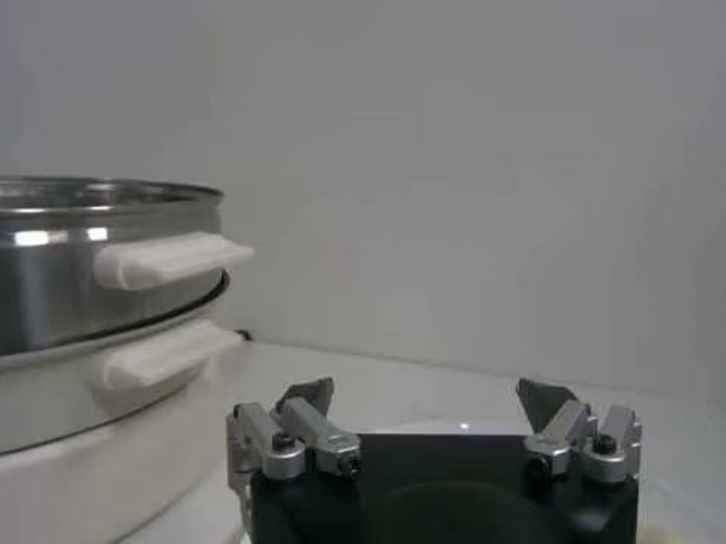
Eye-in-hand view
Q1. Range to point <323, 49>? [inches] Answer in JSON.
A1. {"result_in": 22.6}

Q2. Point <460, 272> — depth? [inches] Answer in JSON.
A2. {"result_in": 22.7}

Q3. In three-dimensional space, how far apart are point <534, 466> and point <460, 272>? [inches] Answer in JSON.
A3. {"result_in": 17.5}

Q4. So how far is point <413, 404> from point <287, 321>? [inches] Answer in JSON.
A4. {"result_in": 9.8}

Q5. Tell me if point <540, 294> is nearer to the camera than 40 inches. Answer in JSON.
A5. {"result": true}

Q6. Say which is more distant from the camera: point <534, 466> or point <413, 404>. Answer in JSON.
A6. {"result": "point <413, 404>"}

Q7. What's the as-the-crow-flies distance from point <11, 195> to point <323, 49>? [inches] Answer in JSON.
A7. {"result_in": 13.8}

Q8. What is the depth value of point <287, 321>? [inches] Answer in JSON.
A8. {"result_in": 26.6}

